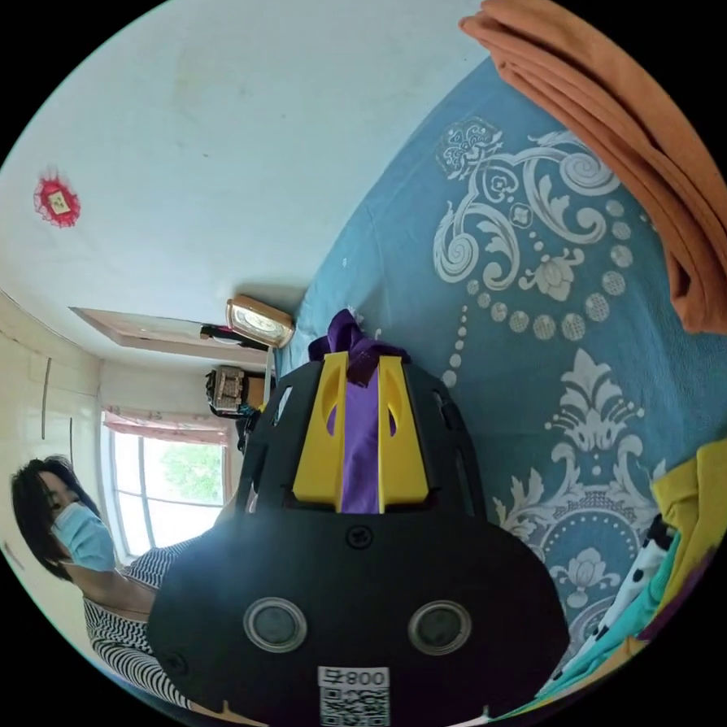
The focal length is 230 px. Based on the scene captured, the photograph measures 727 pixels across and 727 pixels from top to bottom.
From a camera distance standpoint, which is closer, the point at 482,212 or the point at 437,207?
the point at 482,212

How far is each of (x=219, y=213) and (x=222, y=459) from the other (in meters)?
3.713

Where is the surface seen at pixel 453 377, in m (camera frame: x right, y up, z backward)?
(0.104, -0.017, -0.251)

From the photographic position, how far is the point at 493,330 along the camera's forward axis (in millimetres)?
207

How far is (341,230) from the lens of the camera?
63.9 cm

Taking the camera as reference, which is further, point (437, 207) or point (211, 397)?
point (211, 397)

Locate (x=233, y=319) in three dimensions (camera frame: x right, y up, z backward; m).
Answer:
(-0.760, 0.257, -1.189)

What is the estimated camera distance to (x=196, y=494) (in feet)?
9.179

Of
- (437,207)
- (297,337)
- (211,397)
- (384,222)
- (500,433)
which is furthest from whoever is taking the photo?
(211,397)

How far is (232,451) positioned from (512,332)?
3.942 metres

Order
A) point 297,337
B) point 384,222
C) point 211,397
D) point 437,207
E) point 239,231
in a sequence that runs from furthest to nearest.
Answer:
point 211,397, point 297,337, point 239,231, point 384,222, point 437,207

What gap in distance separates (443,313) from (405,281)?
0.107m

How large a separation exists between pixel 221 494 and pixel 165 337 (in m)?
2.751

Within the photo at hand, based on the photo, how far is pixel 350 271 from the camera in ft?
1.818

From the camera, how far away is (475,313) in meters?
0.228

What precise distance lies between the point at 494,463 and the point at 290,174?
0.699m

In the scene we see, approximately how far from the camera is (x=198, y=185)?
0.404 meters

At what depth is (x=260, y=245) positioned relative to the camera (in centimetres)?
70.9

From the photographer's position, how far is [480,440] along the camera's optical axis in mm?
206

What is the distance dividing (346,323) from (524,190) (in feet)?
1.206

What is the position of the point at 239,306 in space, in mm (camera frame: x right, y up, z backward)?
(-621, 285, -1017)

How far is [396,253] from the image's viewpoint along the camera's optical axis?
376 mm

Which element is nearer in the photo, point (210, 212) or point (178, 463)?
point (210, 212)
